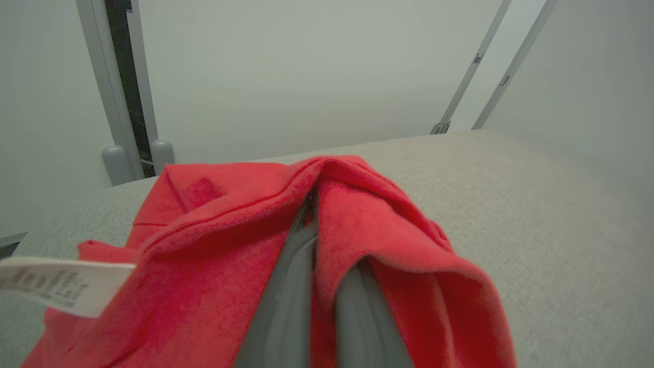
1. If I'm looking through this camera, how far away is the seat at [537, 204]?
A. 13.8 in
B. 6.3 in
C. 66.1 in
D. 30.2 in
A.
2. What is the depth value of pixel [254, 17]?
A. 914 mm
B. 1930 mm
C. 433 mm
C.
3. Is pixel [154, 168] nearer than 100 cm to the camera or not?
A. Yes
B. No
A.
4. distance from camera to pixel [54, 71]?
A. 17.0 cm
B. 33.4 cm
B.
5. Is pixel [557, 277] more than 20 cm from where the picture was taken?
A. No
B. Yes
B.
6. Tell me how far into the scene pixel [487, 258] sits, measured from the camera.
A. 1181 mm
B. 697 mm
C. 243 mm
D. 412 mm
C.
